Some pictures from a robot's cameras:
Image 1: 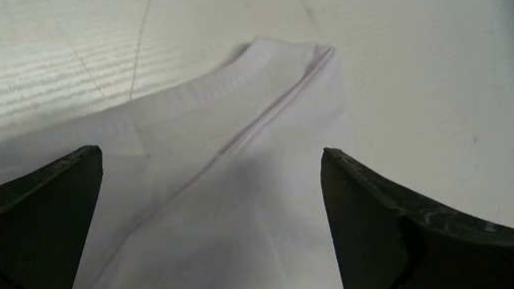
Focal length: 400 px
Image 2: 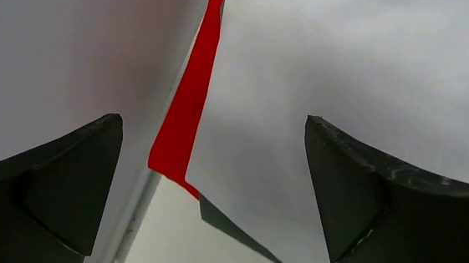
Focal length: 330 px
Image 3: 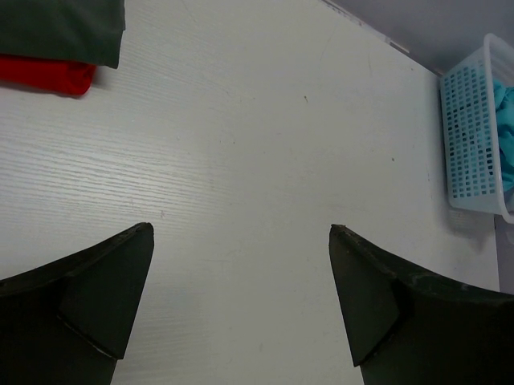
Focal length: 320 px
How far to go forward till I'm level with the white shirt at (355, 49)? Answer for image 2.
2.2 inches.
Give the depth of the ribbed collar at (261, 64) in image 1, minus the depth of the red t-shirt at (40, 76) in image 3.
-1.8 inches.
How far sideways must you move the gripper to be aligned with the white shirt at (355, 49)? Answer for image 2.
3.2 inches right.
